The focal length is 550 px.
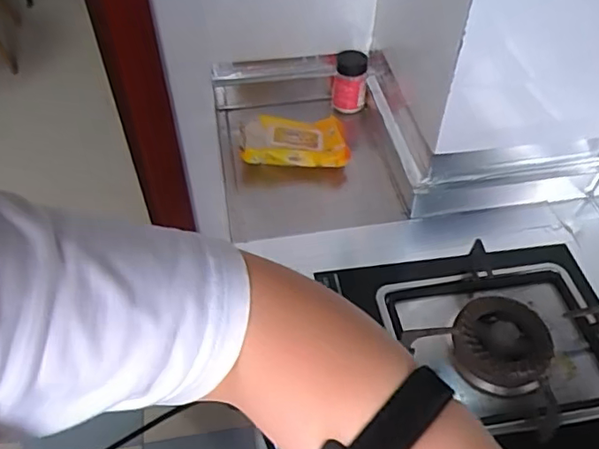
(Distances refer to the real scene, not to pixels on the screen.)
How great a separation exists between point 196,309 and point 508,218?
2.427 feet

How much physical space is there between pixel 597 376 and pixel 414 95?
0.566m

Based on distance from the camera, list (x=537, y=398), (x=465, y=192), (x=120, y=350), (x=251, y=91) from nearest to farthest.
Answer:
(x=120, y=350) < (x=537, y=398) < (x=465, y=192) < (x=251, y=91)

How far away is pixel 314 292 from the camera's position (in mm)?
286

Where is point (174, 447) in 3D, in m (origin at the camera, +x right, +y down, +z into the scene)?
(-0.331, 0.591, 1.468)

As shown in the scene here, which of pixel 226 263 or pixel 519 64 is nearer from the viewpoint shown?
pixel 226 263

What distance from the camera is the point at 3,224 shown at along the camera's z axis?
0.766 ft

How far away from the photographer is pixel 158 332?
0.807 ft

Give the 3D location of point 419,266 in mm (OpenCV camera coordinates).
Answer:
(173, 61, 800)

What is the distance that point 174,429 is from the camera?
4.793 feet

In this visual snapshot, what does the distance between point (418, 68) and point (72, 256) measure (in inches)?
35.12

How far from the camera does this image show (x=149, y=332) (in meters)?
0.245

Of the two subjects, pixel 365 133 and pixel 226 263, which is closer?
pixel 226 263

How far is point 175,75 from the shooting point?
1.033 metres

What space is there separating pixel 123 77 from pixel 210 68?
0.182 m

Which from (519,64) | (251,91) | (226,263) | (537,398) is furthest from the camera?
(251,91)

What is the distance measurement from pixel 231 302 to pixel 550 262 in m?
0.676

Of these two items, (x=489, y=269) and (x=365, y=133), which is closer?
(x=489, y=269)

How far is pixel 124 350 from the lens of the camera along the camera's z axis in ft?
0.789

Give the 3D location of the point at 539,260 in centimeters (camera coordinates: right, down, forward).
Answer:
(35.4, 5.3, 81.7)

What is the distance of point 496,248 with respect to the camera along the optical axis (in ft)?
2.831

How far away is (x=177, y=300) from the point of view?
0.832 ft

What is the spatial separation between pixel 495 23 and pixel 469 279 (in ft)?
1.132
